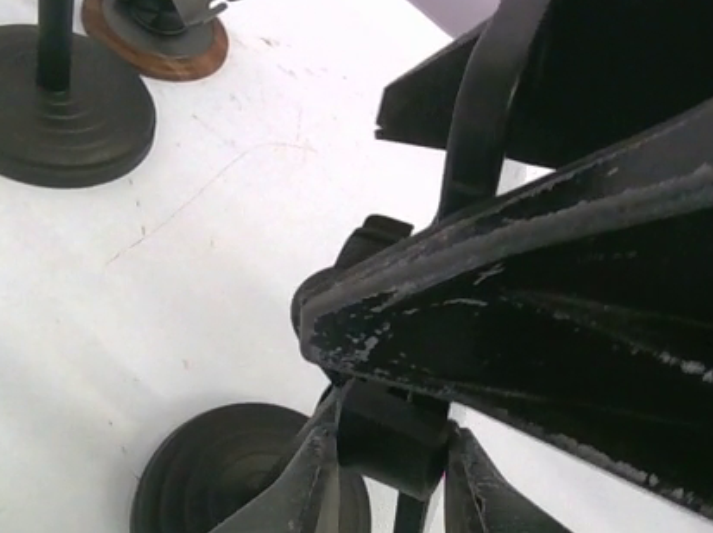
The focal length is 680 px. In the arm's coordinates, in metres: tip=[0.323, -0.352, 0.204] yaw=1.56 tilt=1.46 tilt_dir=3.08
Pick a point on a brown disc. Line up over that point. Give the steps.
Brown disc: pixel (168, 68)
Going straight down, the gripper lands at: (394, 425)
Error right in the image ≈ -0.082 m
Error up in the image ≈ 0.318 m
Image right, in the arm's axes = (cos(yaw), sin(yaw)) = (cos(1.56), sin(1.56)) = (0.011, 1.000)
Image up, in the arm's axes = (-sin(yaw), cos(yaw)) = (-1.000, 0.011)
Move = error right · image right + error up · image up = -0.082 · (0.011, 1.000) + 0.318 · (-1.000, 0.011) = (-0.319, -0.079) m
Goal = tip + move = (0.323, -0.352) + (-0.319, -0.079) = (0.004, -0.431) m
Length of the move = √((-0.319)² + (-0.079)²) = 0.329 m
Lined up before moving (within 0.02 m)? 0.329 ≥ 0.02, so no
